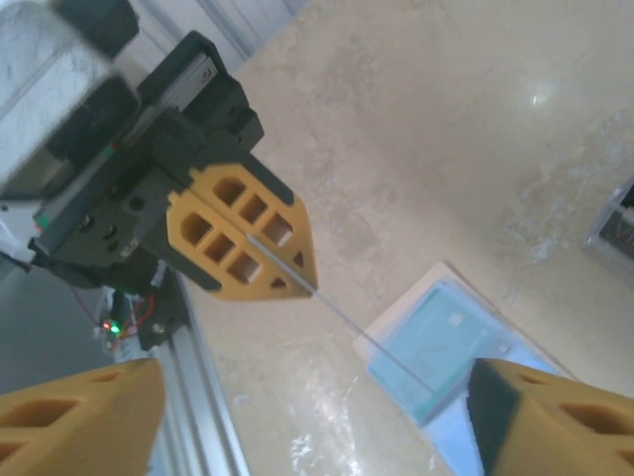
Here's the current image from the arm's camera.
<question>I want to know how far the surface at (67, 452) is from the camera.</question>
<answer>approximately 2.4 inches</answer>
<question>Going by depth from the camera, is the surface at (138, 281) the nearer one relative to the surface at (385, 322)? Return a boolean.</question>
<answer>false</answer>
<question>Distance of the surface at (618, 56) from the lens?</question>
<answer>approximately 13.2 inches</answer>
<question>Range to the surface at (546, 82)?</question>
<answer>approximately 14.1 inches</answer>
